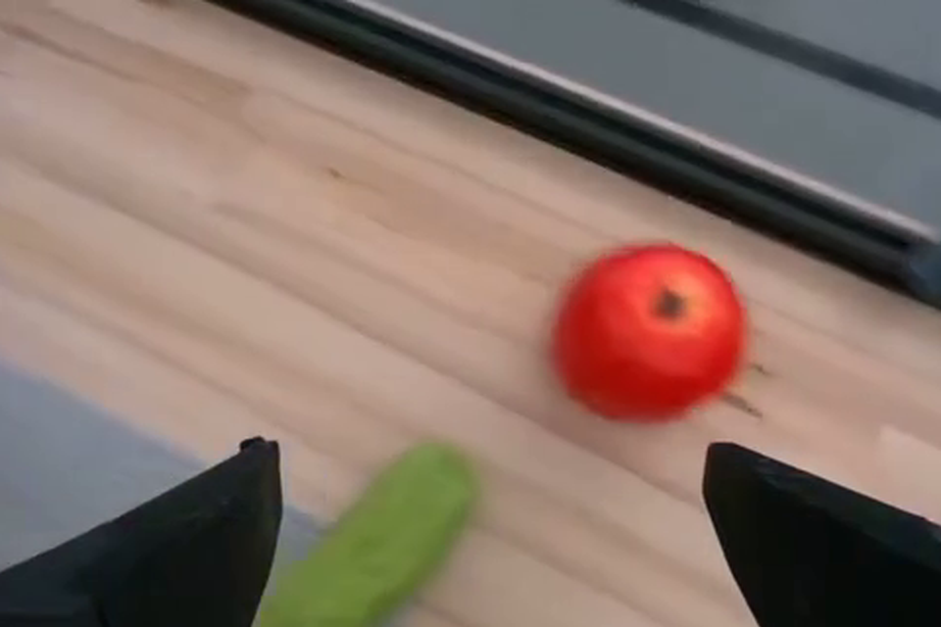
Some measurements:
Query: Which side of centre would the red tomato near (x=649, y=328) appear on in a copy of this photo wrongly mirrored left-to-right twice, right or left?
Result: right
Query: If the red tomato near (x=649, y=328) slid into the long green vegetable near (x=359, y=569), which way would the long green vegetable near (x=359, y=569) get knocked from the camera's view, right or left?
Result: left
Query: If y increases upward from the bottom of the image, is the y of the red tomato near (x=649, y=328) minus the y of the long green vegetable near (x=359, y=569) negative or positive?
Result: positive
